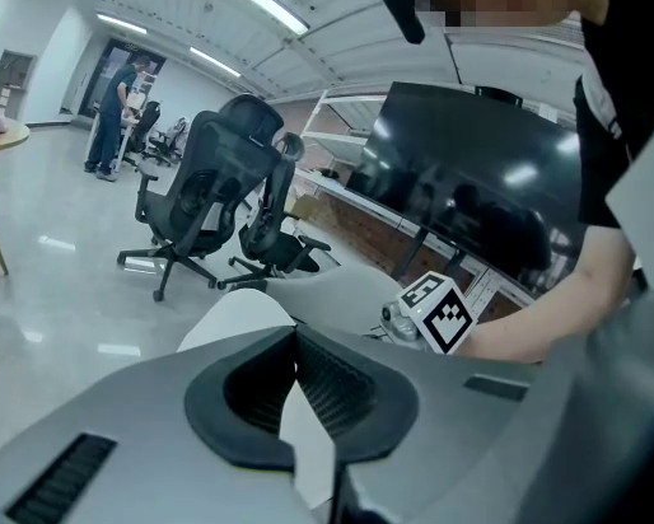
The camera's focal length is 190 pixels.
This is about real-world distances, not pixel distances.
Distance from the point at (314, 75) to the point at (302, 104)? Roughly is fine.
644 mm.

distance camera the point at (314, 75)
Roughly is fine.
2588 mm.

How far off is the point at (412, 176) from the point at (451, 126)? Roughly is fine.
311 mm.

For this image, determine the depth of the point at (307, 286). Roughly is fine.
592 mm.

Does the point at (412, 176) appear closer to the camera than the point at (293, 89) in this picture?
Yes.

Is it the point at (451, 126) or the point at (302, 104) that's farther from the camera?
The point at (302, 104).

